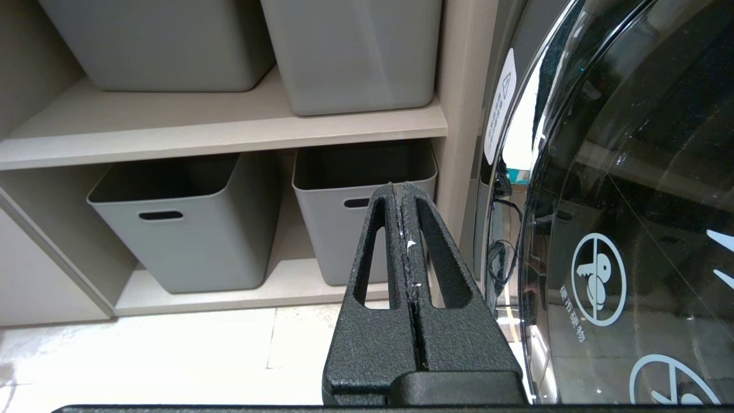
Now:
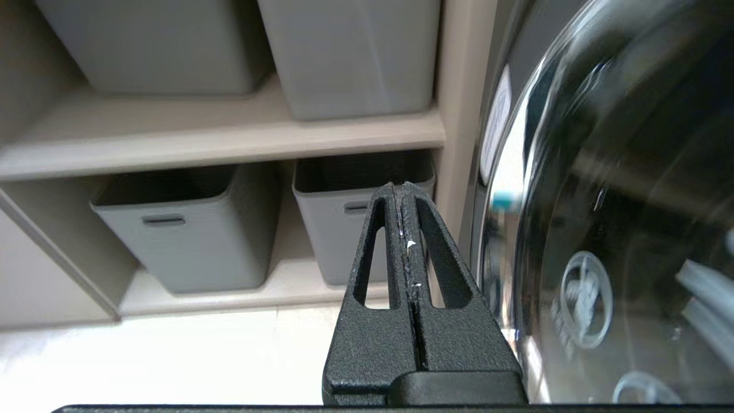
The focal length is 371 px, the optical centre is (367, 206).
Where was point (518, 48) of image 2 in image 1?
[523, 28]
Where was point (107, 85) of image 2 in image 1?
[107, 81]
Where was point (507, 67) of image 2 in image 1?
[511, 52]
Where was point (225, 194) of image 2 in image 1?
[223, 191]
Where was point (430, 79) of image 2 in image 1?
[432, 73]
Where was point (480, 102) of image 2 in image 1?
[483, 93]
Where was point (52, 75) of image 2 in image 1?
[51, 70]
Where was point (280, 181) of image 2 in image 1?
[280, 179]
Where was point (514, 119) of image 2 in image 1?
[519, 98]
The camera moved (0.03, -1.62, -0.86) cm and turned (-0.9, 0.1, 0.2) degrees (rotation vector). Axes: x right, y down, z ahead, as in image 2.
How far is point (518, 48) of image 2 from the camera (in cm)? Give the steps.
In image 1: (523, 28)
Lens distortion: small
Without the rotation = (523, 28) rotated by (0.9, -0.1, -0.2) degrees = (523, 20)
Parallax in y = 20 - 48 = -28 px
Pixels from centre = 20 - 206 = -186 px
Depth = (focal length * move down - pixels from centre * move ahead) / parallax = (371 * (-1.62) - (-186) * (-0.86)) / (-28) = (-601.02 - 159.96) / (-28) = -760.98 / (-28) = 27.2 cm
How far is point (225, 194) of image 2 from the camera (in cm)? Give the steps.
In image 1: (223, 191)
Lens distortion: small
Without the rotation = (223, 191) rotated by (0.9, -0.1, -0.2) degrees = (222, 186)
Parallax in y = 186 - 194 = -8 px, too small to triangulate
Depth by eye ≈ 64.5 cm
